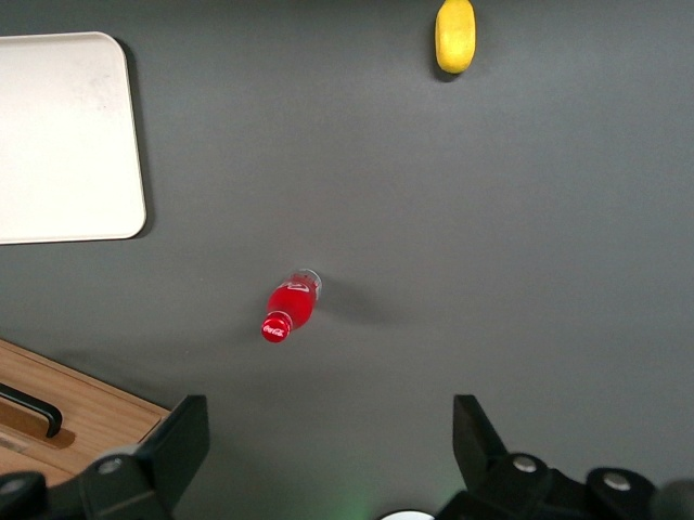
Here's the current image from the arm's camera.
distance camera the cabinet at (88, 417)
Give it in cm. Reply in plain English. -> The cabinet at (88, 417) appears at a camera distance of 55.5 cm.
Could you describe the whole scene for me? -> A plain grey surface is seen from above, with a small red bottle near the middle, a pale tray at the upper left and a yellow object at the top. A wooden piece of furniture with a black handle is at the lower left. Dark gripper jaws reach in from the bottom edge.
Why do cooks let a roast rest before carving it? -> Resting lets the juices settle back through the meat, so less runs out when it's cut.
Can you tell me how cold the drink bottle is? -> I can't tell its temperature from a photo.
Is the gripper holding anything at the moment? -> No, its jaws are open and there's nothing between them.
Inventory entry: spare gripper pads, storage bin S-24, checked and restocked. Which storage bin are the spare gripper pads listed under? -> Bin S-24
